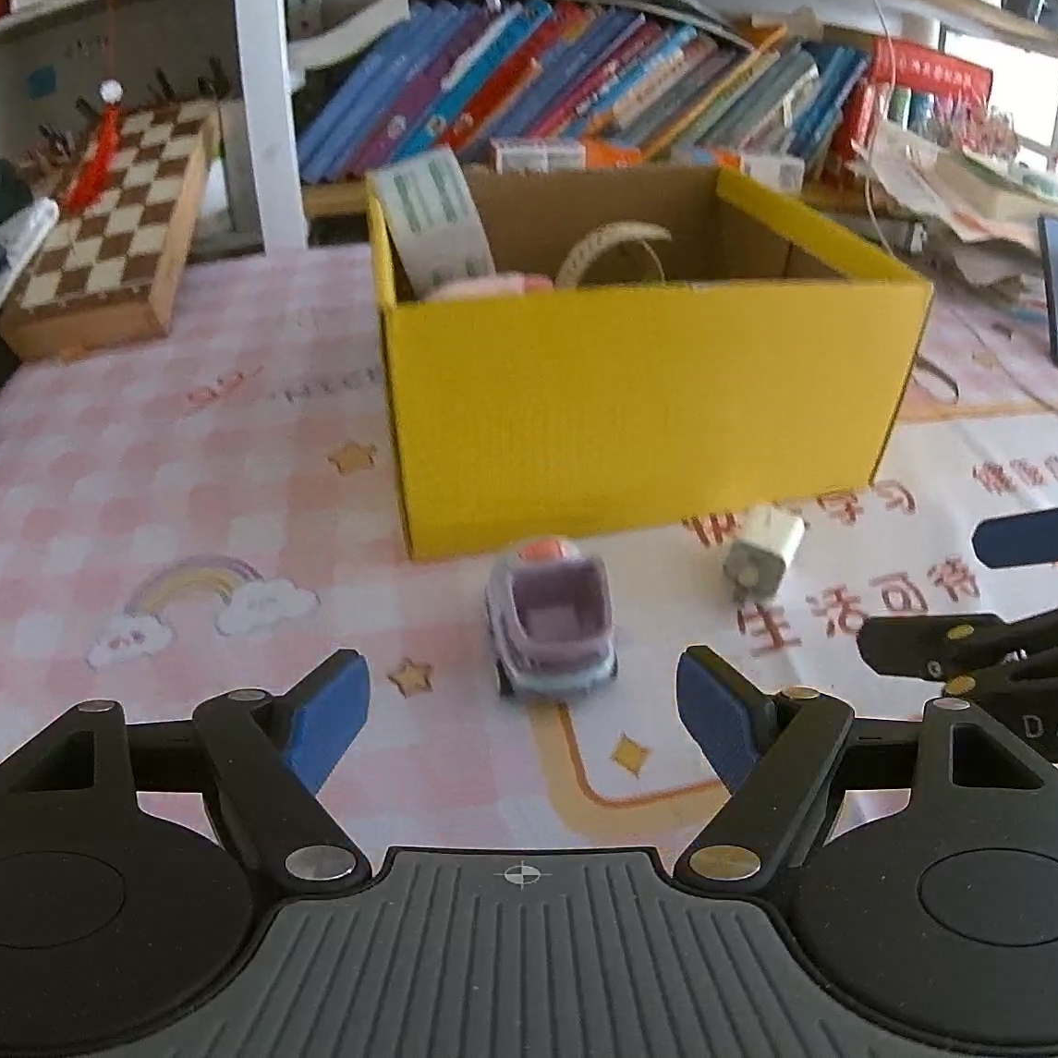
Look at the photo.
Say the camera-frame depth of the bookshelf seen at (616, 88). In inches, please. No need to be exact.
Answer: ~24in
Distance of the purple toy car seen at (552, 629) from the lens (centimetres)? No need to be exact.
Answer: ~23cm
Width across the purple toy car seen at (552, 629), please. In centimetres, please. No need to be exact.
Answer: ~4cm
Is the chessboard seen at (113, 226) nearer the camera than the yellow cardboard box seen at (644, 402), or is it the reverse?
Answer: The yellow cardboard box
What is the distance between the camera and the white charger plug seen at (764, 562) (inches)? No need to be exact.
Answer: ~10in
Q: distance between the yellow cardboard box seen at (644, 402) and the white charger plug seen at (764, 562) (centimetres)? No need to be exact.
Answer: ~8cm
